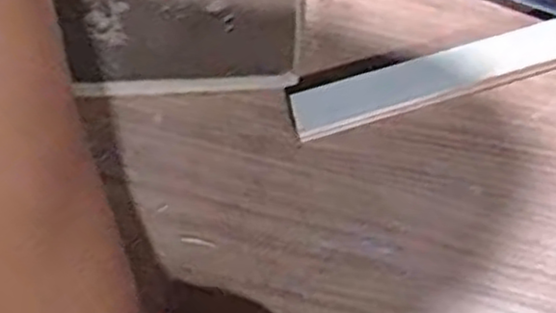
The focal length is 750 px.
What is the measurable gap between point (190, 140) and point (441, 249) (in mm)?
165

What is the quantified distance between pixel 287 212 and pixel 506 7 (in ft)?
0.63

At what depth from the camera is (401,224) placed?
0.43 meters

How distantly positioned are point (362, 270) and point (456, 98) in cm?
12.0

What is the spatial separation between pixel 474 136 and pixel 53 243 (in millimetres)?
254

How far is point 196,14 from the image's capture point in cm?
48.9

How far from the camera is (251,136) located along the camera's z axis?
466mm

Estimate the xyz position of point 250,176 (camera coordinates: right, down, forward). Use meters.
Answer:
(-0.015, 0.012, 0.457)

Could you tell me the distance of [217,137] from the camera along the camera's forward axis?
18.48 inches

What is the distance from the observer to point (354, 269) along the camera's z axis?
422 millimetres

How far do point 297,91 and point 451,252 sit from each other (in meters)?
0.14

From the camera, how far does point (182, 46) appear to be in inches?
19.16

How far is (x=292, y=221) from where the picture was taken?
0.44m

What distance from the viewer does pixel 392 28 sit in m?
0.48

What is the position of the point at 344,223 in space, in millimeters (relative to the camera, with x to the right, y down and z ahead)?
(39, 39, 434)

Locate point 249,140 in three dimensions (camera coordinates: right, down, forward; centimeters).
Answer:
(-1.6, -1.0, 46.6)

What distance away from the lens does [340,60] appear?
1.548ft

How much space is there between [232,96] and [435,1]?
0.476 ft
